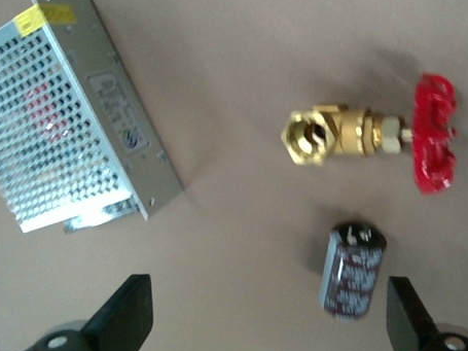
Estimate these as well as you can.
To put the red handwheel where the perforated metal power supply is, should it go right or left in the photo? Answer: left
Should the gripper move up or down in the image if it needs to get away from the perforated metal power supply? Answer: down
